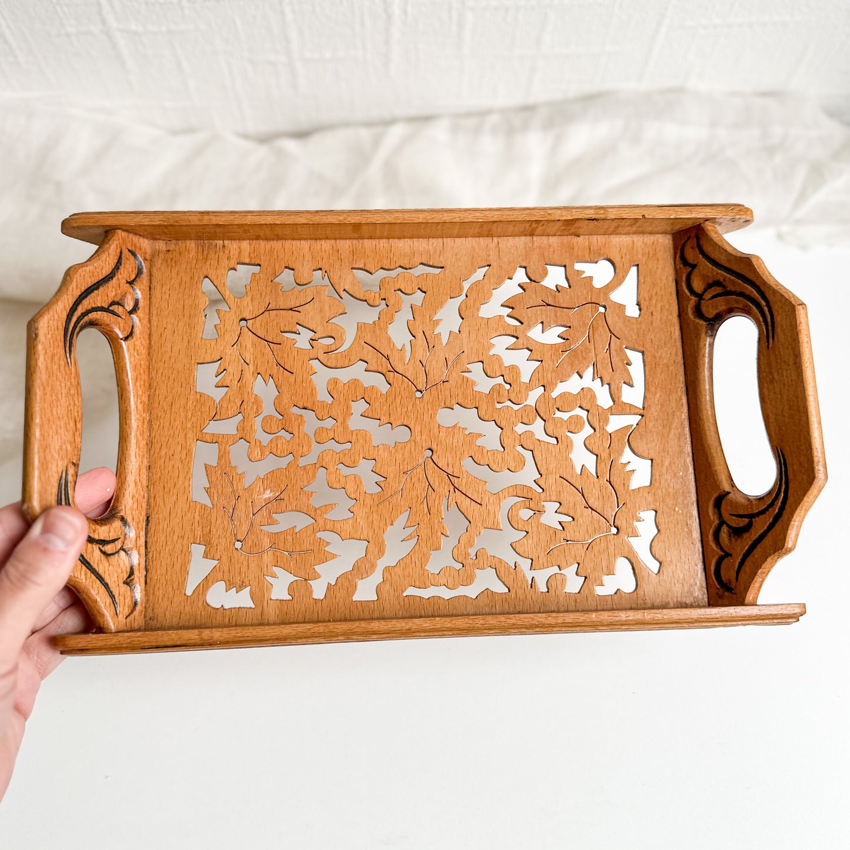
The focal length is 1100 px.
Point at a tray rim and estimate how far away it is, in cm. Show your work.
Location: (426, 628)
Edges: (53, 643), (803, 613)
Size in the image = √((803 - 53)² + (643 - 613)²) = 751 px
Real size ≈ 28.9 cm
Distance = focal length · real size / size in the image = 1100 · 28.9 / 751 = 42.3 cm
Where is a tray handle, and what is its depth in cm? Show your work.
Location: (60, 422)
Edges: (105, 629), (108, 235)
Size in the image = √((108 - 105)² + (629 - 235)²) = 394 px
Real size ≈ 15.0 cm
Distance = focal length · real size / size in the image = 1100 · 15.0 / 394 = 41.9 cm
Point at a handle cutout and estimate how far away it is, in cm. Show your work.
Location: (97, 400)
Edges: (92, 327), (102, 465)
Size in the image = √((102 - 92)² + (465 - 327)²) = 138 px
Real size ≈ 6.4 cm
Distance = focal length · real size / size in the image = 1100 · 6.4 / 138 = 51.0 cm
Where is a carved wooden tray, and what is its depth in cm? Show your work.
Location: (416, 425)
Edges: (30, 431), (815, 419)
Size in the image = √((815 - 30)² + (431 - 419)²) = 785 px
Real size ≈ 32.0 cm
Distance = focal length · real size / size in the image = 1100 · 32.0 / 785 = 44.8 cm
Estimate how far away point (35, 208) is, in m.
0.512
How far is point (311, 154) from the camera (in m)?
0.535
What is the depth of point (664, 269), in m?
0.461
